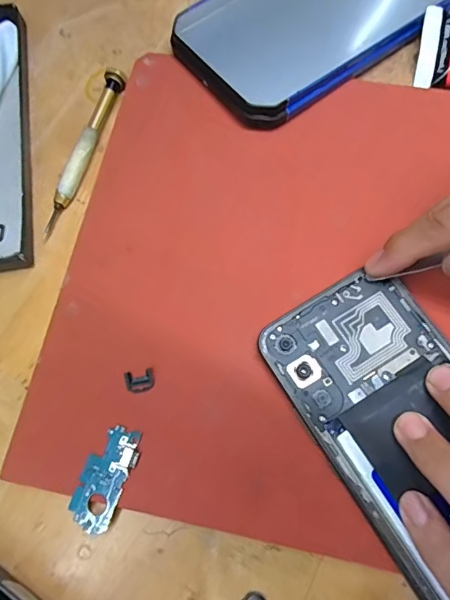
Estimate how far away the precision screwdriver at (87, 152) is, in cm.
25.8
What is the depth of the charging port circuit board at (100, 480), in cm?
20.4
